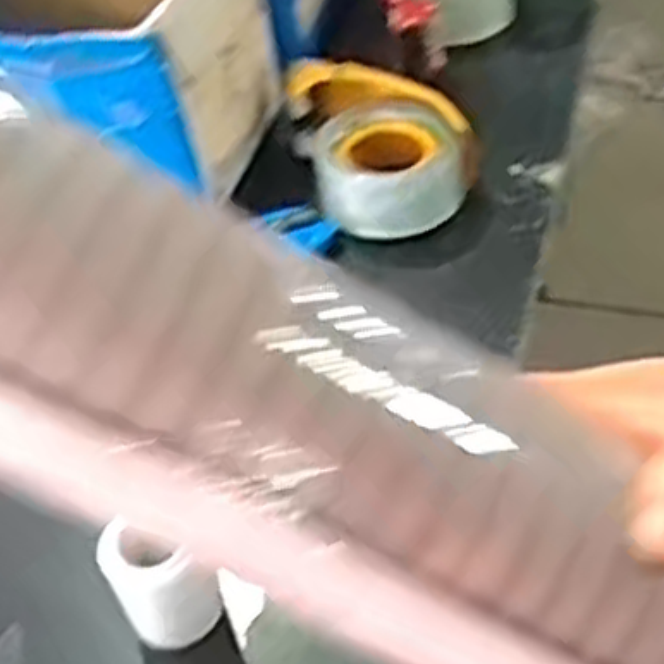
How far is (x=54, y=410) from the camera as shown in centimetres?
27.5

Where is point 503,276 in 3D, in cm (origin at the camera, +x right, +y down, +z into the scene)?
(12.3, -4.0, 80.8)

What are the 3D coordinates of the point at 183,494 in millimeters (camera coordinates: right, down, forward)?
(-36, 40, 283)

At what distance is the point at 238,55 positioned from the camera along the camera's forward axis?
0.837m

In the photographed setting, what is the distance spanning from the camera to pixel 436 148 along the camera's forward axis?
2.647ft

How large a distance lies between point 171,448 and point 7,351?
44 mm

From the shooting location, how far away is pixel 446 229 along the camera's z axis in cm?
84.1

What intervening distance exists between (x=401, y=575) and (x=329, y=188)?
1.776 ft

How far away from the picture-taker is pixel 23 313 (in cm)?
27.2

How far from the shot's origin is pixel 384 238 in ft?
2.689

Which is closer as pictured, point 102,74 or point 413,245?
point 102,74

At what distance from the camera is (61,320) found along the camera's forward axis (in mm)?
273

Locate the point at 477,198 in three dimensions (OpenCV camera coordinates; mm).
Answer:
(108, -98, 830)

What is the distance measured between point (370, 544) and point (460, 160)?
0.571m

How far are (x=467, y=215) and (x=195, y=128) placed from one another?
206mm

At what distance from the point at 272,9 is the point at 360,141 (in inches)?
5.19

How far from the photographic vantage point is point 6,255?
0.271m

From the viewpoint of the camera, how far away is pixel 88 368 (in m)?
0.273

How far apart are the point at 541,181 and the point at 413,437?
23.25 inches
